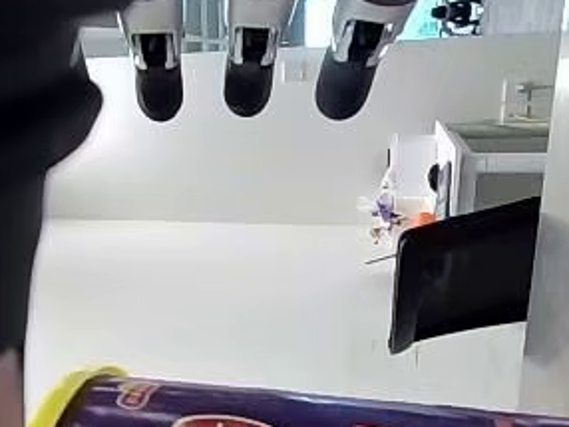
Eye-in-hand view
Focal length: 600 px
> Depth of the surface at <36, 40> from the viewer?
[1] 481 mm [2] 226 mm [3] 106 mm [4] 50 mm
4
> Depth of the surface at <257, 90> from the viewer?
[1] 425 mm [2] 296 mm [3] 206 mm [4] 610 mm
3
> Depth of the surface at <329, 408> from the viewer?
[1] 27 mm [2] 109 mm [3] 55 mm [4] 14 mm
2
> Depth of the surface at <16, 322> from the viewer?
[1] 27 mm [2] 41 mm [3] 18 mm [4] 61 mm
4
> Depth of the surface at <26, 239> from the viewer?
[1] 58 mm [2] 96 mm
1
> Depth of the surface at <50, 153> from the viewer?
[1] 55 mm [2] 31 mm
1
